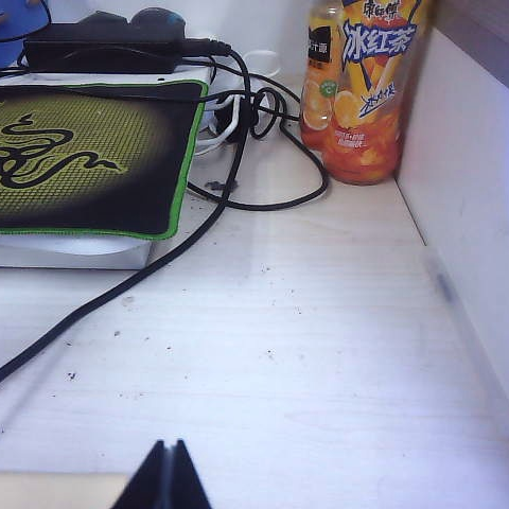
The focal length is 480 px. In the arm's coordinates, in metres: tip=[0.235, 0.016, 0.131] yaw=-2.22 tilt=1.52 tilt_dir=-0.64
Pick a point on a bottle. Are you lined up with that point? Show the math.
Bottle: pixel (357, 142)
Where the gripper would land if it went straight down: below the image
Gap right in the image ~ 0.119 m
Gap up in the image ~ 0.334 m
Image right, in the arm's axes = (cos(yaw), sin(yaw)) = (cos(-2.22), sin(-2.22)) = (-0.605, -0.797)
Image up, in the arm's axes = (-sin(yaw), cos(yaw)) = (0.797, -0.605)
Move = gap right * image right + gap up * image up = 0.119 * (-0.605, -0.797) + 0.334 * (0.797, -0.605) = (0.194, -0.297) m
New position = tip + move = (0.235, 0.016) + (0.194, -0.297) = (0.429, -0.281) m
Distance to move = sqrt(0.194**2 + (-0.297)**2) = 0.355 m
Lined up (within 0.02 m)? 0.355 >= 0.02, so no
